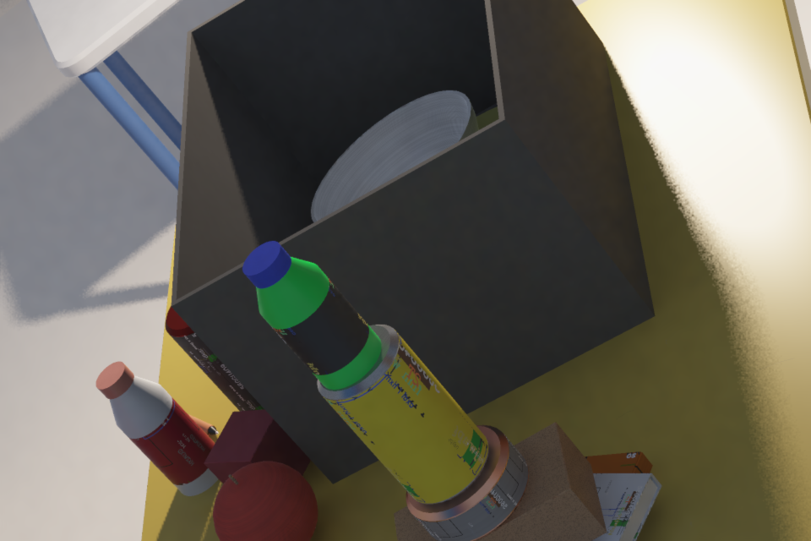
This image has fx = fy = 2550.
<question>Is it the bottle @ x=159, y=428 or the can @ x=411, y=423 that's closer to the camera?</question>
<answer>The can.</answer>
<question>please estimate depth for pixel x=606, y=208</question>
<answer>6.6 feet.</answer>
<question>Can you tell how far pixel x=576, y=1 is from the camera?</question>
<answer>12.4 feet.</answer>
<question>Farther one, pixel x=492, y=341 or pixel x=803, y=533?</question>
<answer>Pixel x=492, y=341.</answer>
